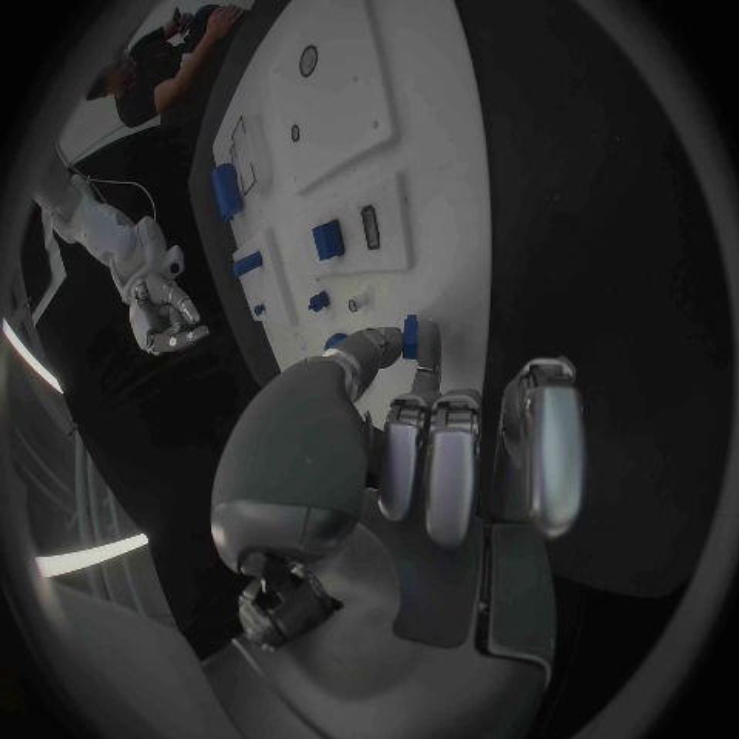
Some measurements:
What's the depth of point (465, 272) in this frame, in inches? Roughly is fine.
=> I'd say 4 in.
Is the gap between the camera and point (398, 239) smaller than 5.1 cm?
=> nope
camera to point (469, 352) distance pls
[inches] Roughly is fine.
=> It's 5 in away.
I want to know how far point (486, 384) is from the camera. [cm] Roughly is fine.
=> About 14 cm from the camera.
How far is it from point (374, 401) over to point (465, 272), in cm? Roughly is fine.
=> It comes to 15 cm.
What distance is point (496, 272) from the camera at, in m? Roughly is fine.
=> Approximately 0.10 m.
